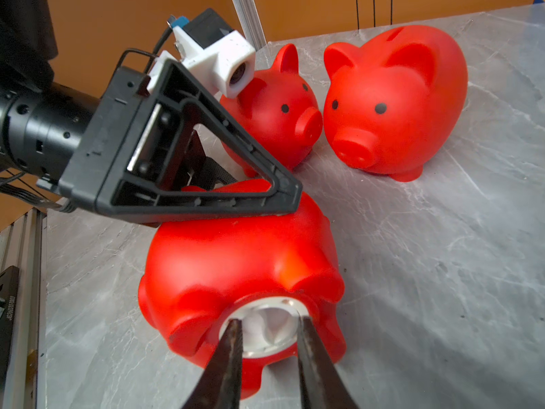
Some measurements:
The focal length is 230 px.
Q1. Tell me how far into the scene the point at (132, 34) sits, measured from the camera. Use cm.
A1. About 50.1 cm.

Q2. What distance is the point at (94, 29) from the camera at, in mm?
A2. About 462 mm.

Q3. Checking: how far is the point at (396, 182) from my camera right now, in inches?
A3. About 8.4 in.

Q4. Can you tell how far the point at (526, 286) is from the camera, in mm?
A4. About 137 mm.

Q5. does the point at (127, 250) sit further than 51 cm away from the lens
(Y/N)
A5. N.

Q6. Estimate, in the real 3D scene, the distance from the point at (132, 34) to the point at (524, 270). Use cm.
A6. About 70.7 cm.

